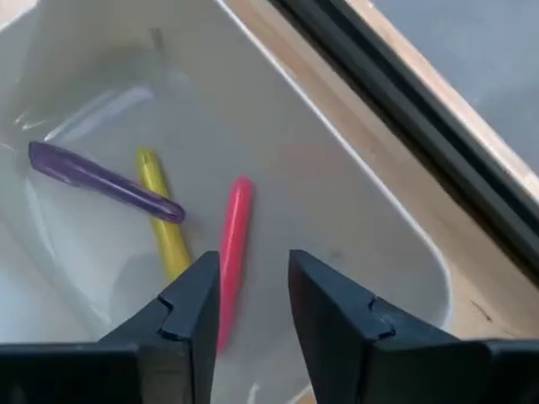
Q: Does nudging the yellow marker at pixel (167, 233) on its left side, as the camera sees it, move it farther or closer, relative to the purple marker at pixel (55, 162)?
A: farther
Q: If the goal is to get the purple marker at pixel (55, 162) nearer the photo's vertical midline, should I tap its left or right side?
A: left
